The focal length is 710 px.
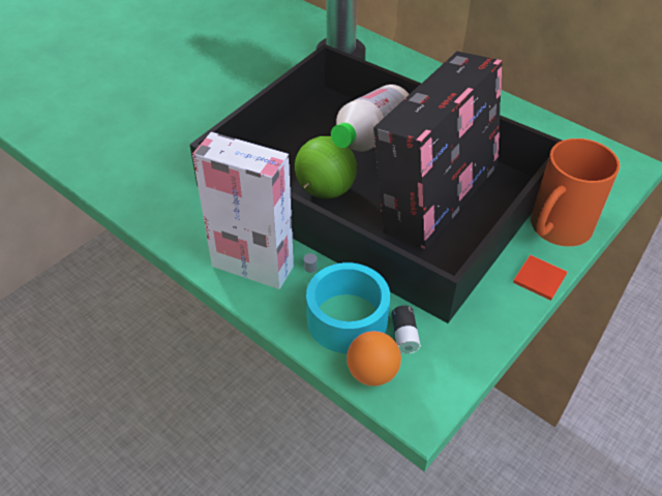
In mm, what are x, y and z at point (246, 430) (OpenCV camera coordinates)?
(-204, 442, 1725)

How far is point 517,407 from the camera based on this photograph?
177.4cm

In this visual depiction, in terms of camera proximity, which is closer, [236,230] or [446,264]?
[236,230]

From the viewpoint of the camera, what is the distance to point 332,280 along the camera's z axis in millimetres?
840

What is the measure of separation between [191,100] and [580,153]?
59.0 cm

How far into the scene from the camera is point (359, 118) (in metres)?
0.916

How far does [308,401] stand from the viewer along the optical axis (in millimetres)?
1780

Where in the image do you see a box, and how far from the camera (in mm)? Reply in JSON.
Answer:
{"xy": [439, 147], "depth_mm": 832}

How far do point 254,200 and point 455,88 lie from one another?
0.944 feet

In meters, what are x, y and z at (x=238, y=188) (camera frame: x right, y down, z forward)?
(-0.100, -0.064, 0.767)

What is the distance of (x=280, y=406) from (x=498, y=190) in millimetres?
980

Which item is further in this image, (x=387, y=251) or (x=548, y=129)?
(x=548, y=129)

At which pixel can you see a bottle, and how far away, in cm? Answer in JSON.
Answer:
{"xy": [365, 117], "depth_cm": 91.7}

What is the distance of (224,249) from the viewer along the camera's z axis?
85.6cm

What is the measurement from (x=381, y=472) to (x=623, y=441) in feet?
1.936

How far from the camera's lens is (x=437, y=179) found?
0.857m

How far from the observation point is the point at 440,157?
0.844 m

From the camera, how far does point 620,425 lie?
174.5cm

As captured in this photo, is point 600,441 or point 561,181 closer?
point 561,181

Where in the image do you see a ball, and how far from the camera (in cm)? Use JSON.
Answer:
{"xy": [373, 359], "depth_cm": 74.2}
